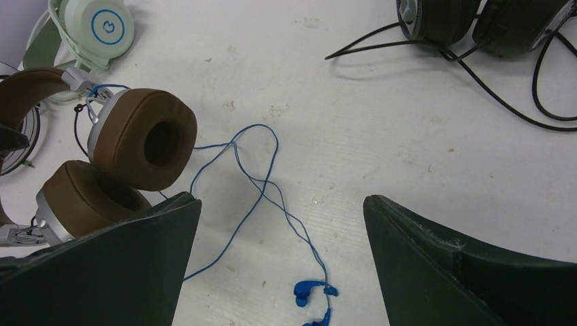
For alignment with the black headphones seen at (x=518, y=23), the direction of travel is right.
For alignment with the brown headphones seen at (x=143, y=132), the direction of travel is left.
Along the gripper's pointing direction, the black headphones seen at (x=518, y=23) lie ahead of the fingertips by 176 mm.
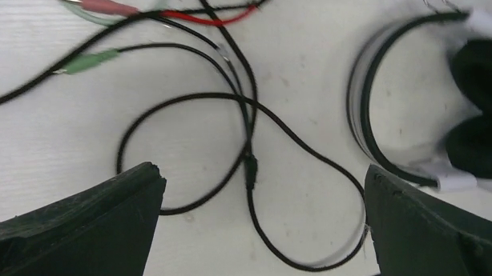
For alignment with the pink plug, the direction of travel is left.
Along the gripper's pointing direction, the pink plug lies ahead of the fingertips by 119 mm.
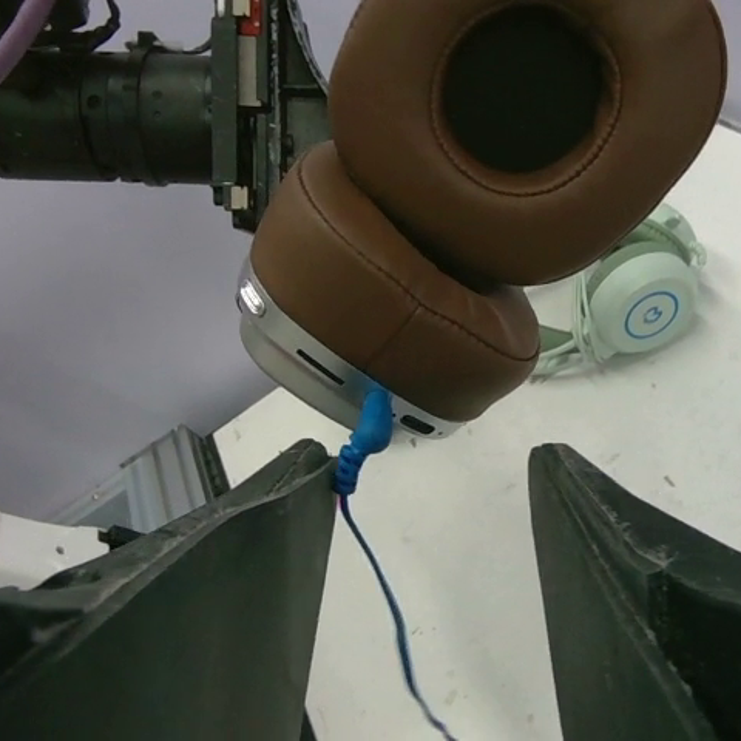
For alignment with the brown headphones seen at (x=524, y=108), the direction of travel is right.
Along the gripper's pointing direction, the brown headphones lie ahead of the fingertips by 44 mm.
